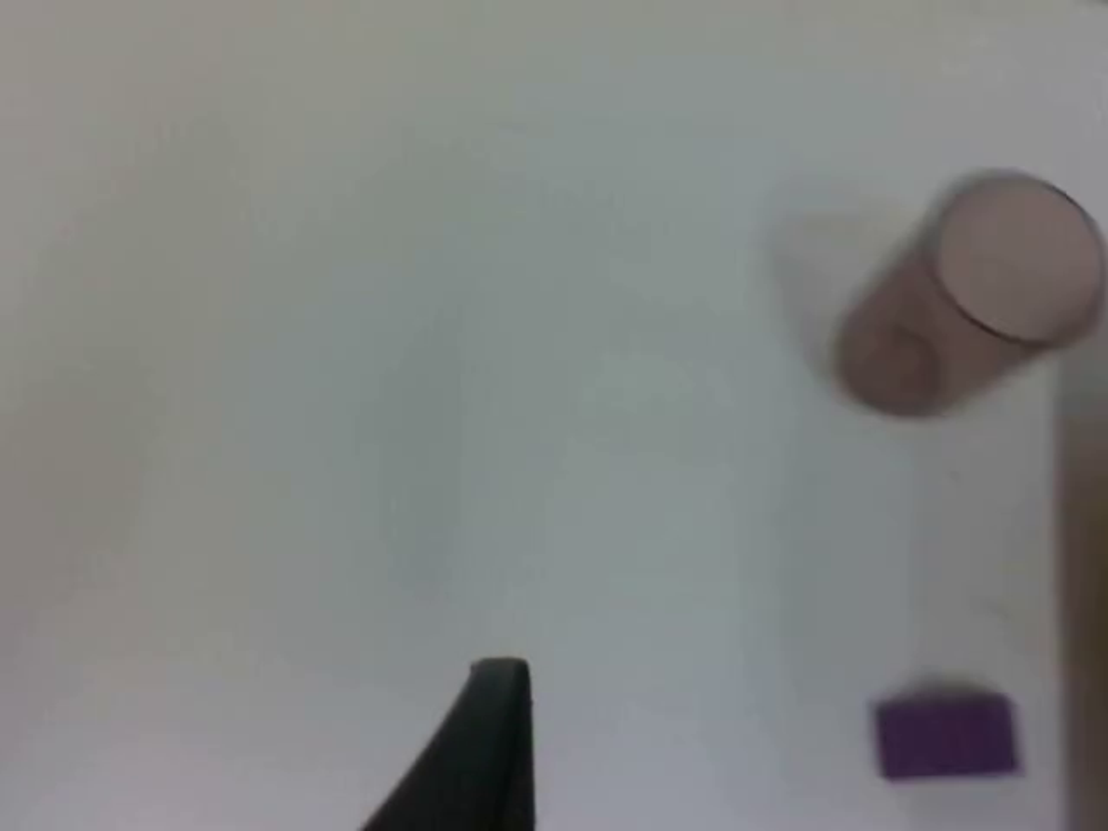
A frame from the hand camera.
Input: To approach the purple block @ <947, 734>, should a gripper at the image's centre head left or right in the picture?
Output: right
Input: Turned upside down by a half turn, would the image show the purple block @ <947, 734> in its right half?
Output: no
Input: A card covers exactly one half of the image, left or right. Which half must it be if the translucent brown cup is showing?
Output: left
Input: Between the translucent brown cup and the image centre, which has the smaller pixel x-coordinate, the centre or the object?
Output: the centre
